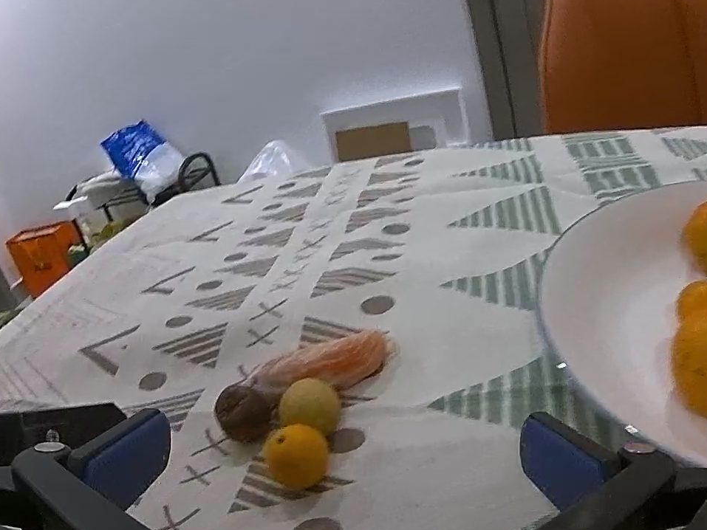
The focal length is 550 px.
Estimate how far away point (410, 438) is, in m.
0.21
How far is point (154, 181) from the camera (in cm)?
179.8
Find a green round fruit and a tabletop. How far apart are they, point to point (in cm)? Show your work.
Green round fruit: at (309, 406), depth ~ 21.8 cm
Tabletop: at (401, 268), depth ~ 31.6 cm
Gap in the image plane ~ 7.5 cm
Depth gap = 31.6 - 21.8 = 9.8 cm
Distance = sqrt(gap in the image plane**2 + depth gap**2) = sqrt(7.5**2 + 9.8**2) = 12.3 cm
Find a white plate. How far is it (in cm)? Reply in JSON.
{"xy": [608, 268], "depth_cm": 23.4}
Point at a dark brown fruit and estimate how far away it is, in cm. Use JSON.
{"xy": [244, 412], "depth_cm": 22.7}
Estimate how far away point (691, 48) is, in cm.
58.6
